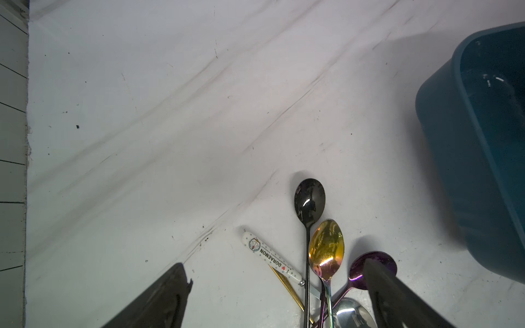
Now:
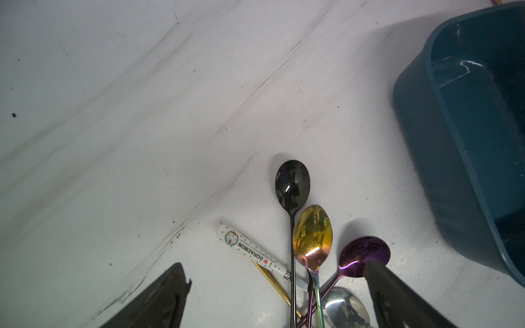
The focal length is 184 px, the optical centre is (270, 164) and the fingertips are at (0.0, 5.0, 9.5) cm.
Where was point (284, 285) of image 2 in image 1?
[299, 292]
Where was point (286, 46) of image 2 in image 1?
[307, 80]
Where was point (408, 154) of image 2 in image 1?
[420, 176]
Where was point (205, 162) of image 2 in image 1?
[233, 176]
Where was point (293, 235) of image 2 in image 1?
[309, 245]
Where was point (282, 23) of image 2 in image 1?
[304, 60]
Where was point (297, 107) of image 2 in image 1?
[315, 132]
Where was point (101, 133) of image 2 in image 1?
[147, 146]
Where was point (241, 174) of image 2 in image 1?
[263, 188]
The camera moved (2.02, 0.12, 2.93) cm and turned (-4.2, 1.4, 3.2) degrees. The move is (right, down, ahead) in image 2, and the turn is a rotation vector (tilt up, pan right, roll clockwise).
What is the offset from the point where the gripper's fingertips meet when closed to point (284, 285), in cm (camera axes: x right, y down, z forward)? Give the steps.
Same point in image 1: (299, 292)
Lens distortion: small, but non-square pixels can throw off triangulation
Estimated depth ≈ 19.6 cm
Right of the camera ≈ 1.5 cm
Down from the camera ≈ 12.0 cm
Offset = (right, down, depth) - fingertips = (1.5, 12.0, 19.6) - (0.0, 5.0, 9.5) = (1.5, 7.0, 10.1) cm
Between the fingers? no
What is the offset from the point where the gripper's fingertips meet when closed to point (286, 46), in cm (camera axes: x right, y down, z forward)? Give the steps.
Same point in image 1: (307, 80)
Lens distortion: small, but non-square pixels can throw off triangulation
Estimated depth ≈ 23.0 cm
Right of the camera ≈ 2.0 cm
Down from the camera ≈ -13.8 cm
Offset = (right, down, depth) - fingertips = (2.0, -13.8, 23.0) - (0.0, 5.0, 9.5) = (2.0, -18.8, 13.5) cm
Between the fingers? no
